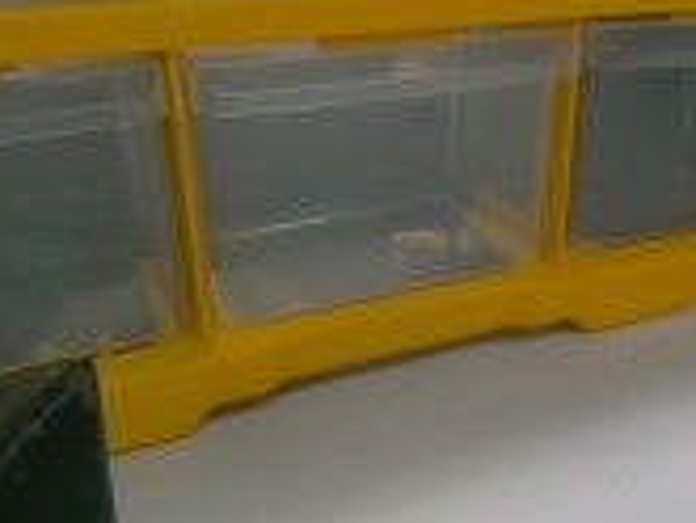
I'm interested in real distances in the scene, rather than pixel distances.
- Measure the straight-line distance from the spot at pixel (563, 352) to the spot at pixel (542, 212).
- About 1.9 inches.
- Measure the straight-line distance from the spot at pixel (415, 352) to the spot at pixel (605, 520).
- About 3.8 inches.
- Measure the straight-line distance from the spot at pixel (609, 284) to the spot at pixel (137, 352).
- About 6.2 inches.
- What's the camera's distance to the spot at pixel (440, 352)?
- About 12.0 inches.
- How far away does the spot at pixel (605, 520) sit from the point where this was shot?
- About 9.0 inches.
